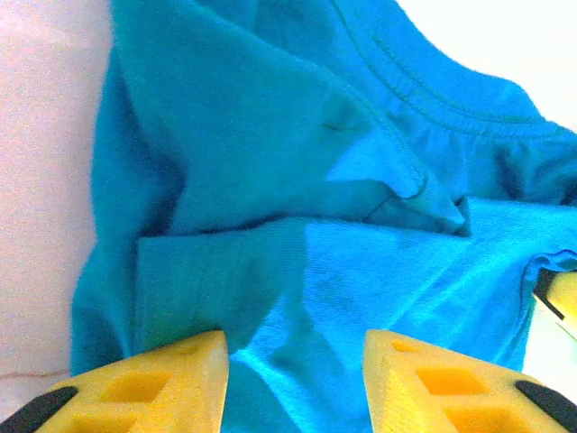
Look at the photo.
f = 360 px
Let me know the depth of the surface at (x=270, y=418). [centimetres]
11.0 centimetres
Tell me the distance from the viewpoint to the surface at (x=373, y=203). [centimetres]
11.0 centimetres
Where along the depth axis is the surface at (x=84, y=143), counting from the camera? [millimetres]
70 millimetres
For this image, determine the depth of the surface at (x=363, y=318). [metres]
0.113 metres
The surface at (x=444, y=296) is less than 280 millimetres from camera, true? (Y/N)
Y
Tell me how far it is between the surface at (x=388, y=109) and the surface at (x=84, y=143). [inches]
3.2 inches
